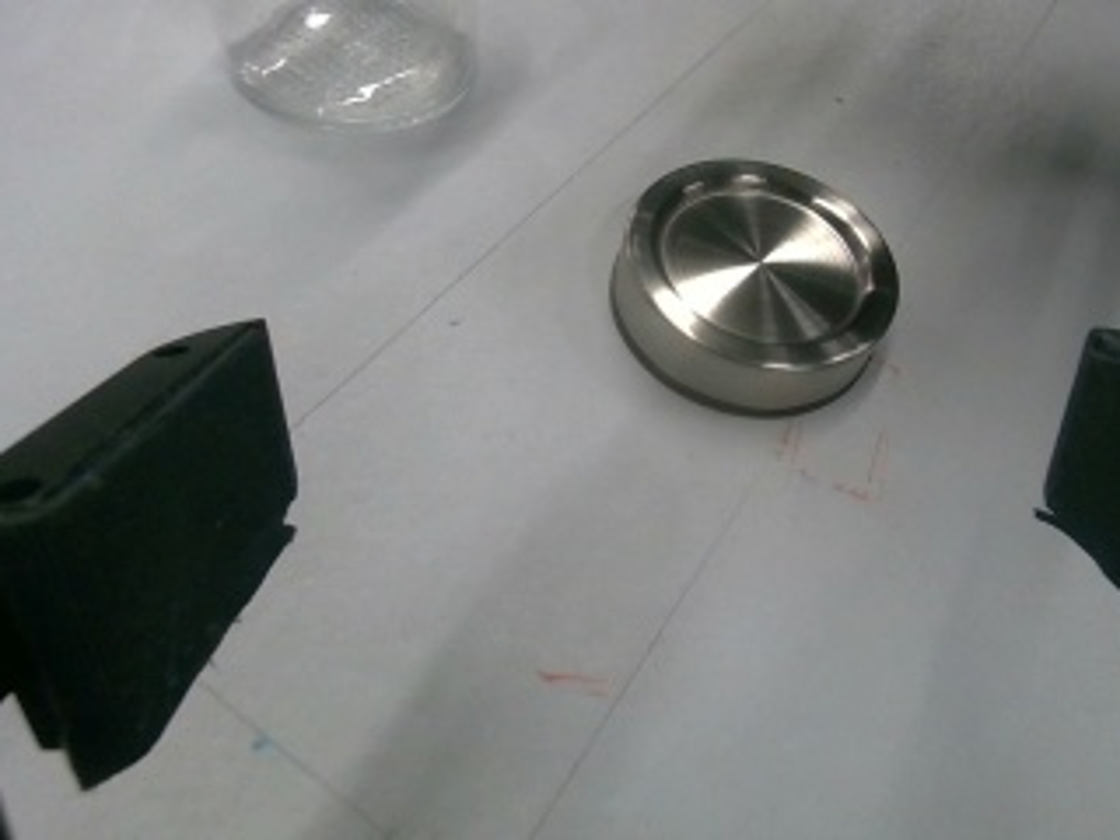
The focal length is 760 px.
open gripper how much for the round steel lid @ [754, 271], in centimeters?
6.8cm
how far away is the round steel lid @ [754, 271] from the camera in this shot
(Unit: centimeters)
19.2cm
